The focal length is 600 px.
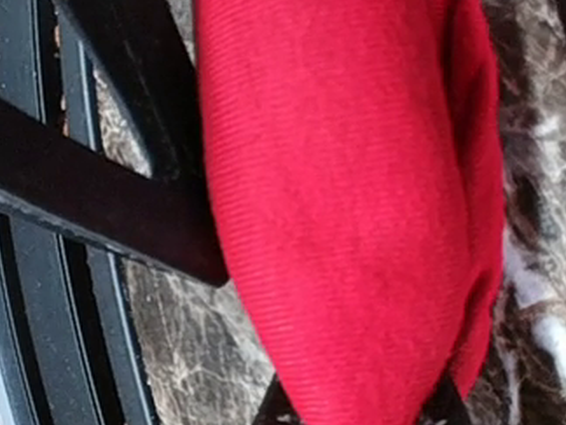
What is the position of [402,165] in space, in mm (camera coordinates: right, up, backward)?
(13, 5, -63)

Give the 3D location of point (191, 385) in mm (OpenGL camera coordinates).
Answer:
(-19, -35, -119)

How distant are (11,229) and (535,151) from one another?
130 mm

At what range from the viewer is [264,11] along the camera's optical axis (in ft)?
0.213

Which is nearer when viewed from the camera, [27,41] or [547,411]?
[547,411]

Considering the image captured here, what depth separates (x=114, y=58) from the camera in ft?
0.249

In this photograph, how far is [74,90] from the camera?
5.14 inches

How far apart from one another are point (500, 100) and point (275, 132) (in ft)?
0.124

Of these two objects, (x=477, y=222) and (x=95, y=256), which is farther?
(x=95, y=256)

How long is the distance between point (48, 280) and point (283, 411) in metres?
0.092

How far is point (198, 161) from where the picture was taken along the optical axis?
3.24 inches

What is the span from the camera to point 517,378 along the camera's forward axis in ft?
0.278

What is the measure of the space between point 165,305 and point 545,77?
8.4 centimetres

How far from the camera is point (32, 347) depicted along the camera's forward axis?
0.148m

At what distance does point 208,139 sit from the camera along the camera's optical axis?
7.3 centimetres

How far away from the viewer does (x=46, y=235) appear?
0.456 ft

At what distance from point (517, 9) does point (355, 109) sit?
0.037 m

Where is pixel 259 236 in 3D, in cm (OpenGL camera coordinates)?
(-0.3, -0.3, -6.7)

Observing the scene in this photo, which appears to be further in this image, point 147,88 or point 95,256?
point 95,256

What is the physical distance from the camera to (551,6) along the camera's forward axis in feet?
0.255

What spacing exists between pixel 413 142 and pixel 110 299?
0.289 feet
